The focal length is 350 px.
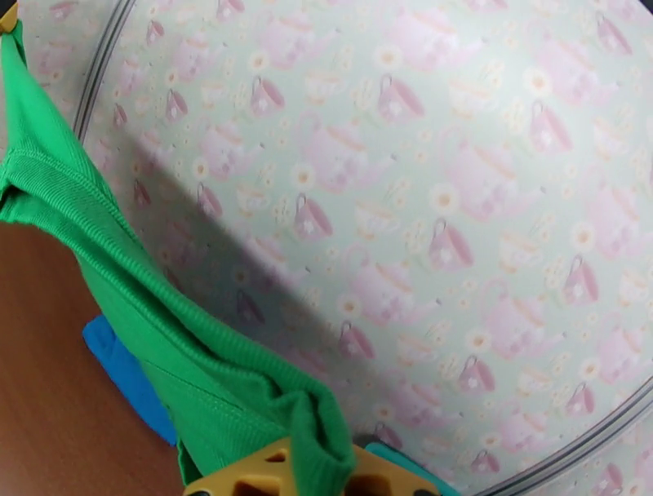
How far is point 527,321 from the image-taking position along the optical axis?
0.383 meters

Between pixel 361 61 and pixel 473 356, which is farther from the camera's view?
pixel 473 356

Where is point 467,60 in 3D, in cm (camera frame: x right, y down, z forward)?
(17.2, -24.2, 30.9)

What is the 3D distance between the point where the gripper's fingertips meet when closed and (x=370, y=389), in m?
0.465

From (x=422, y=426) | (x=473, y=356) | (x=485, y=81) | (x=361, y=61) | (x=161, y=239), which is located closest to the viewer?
(x=485, y=81)

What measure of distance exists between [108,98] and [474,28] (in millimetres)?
727

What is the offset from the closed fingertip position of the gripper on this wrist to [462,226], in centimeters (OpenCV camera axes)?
(17.2, -10.2, 29.7)

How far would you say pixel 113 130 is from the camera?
603mm

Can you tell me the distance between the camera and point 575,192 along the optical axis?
30.5 centimetres

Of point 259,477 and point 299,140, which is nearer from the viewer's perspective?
point 259,477

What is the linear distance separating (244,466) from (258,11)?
53.4cm

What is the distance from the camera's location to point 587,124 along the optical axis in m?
0.268

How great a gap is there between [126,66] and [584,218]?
0.838 meters

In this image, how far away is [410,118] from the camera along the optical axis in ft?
1.205

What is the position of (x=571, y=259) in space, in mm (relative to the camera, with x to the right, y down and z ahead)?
(312, -14, 331)

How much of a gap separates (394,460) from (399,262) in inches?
13.61

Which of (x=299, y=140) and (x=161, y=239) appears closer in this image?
(x=299, y=140)

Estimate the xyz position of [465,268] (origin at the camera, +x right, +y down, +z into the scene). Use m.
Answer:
(0.184, -0.002, 0.402)

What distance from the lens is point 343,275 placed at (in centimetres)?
48.2

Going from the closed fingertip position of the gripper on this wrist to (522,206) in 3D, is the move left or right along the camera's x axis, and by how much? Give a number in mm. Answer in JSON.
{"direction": "right", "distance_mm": 238}

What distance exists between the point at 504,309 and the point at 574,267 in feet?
0.368

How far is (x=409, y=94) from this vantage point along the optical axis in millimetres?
356

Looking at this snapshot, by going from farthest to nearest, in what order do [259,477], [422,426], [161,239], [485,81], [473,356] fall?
[161,239] → [422,426] → [473,356] → [485,81] → [259,477]

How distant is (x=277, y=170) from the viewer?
1.546 feet

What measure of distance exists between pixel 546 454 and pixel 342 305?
454mm

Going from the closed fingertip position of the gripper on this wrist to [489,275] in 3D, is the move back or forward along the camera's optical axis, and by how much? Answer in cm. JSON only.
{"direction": "forward", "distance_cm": 30.1}

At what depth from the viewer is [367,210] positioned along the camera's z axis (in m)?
0.434
